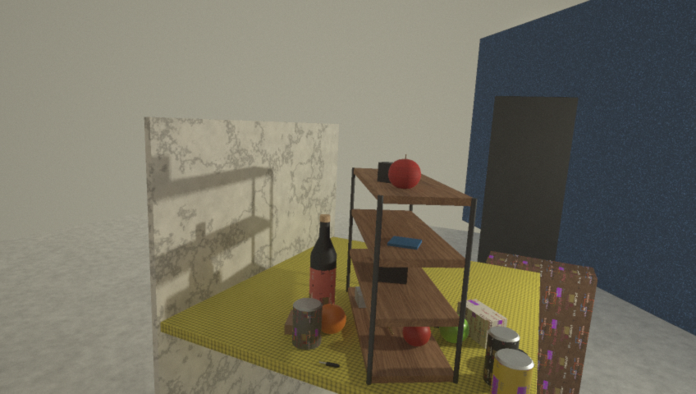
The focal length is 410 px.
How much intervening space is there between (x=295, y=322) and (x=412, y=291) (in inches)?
11.92

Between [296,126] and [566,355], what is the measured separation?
1.67 meters

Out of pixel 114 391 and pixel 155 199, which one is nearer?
pixel 155 199

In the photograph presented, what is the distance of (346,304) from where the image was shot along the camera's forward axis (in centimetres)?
130.0

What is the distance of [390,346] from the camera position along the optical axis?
1.04m

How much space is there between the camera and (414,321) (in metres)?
0.90

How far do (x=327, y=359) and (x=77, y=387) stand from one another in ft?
5.52

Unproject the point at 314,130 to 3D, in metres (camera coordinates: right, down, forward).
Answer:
(-0.142, -0.283, 1.776)

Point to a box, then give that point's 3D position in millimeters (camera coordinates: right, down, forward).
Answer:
(481, 320), at (350, 324, 1090)

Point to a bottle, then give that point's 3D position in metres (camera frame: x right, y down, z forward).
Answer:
(323, 265), at (-0.068, 0.192, 1.161)

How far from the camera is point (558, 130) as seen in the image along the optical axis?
7.863 feet

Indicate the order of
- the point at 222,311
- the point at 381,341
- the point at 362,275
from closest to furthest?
the point at 381,341
the point at 362,275
the point at 222,311

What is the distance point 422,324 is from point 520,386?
0.717 ft

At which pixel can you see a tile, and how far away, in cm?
(405, 242), 97.3 cm

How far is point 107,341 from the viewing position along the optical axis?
7.868ft

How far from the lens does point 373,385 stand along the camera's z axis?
90.7 cm

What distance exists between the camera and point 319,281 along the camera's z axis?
3.839 ft

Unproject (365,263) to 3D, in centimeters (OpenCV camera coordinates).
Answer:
(5.2, 19.9, 123.4)

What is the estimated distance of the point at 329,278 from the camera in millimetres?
1174

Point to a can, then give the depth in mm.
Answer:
(307,323), 1015 mm

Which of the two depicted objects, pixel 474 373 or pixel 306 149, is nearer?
pixel 474 373
